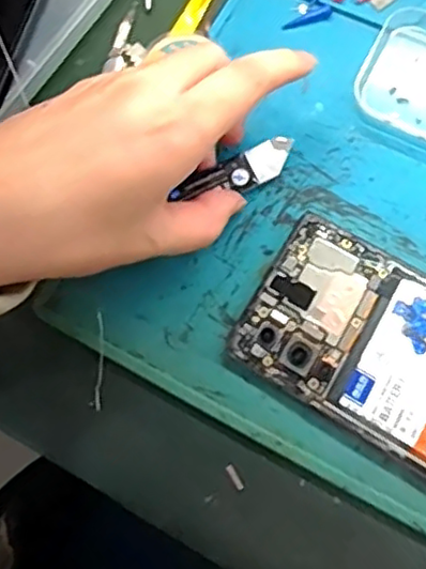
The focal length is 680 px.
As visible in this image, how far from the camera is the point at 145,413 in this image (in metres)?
0.323

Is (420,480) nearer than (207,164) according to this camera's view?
Yes

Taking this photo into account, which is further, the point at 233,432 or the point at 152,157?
the point at 233,432

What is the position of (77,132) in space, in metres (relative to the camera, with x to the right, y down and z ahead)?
(-0.049, -0.056, 0.253)

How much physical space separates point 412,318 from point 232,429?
0.090 m

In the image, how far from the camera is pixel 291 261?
315 millimetres

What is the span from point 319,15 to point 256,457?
21.8 cm

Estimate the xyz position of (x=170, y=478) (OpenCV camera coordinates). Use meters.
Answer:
(-0.016, 0.078, 0.318)

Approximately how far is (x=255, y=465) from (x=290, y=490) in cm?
1.8

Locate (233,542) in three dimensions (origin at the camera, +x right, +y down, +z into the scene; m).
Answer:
(0.010, 0.101, 0.307)

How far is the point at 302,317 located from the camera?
31.0 centimetres

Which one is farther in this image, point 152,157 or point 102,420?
point 102,420

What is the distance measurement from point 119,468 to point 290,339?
0.090 m

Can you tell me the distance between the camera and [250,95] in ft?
0.890

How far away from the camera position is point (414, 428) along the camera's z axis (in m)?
0.292

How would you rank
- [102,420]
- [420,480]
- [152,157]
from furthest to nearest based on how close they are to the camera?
[102,420] → [420,480] → [152,157]

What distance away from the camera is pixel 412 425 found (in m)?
0.292

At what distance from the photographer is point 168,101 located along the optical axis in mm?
259

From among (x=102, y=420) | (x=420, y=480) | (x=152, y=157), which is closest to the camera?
(x=152, y=157)

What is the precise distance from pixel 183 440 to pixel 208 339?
0.138 ft

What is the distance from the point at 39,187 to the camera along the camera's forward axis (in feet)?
0.796

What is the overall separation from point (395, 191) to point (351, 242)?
0.111 feet

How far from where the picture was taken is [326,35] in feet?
1.119
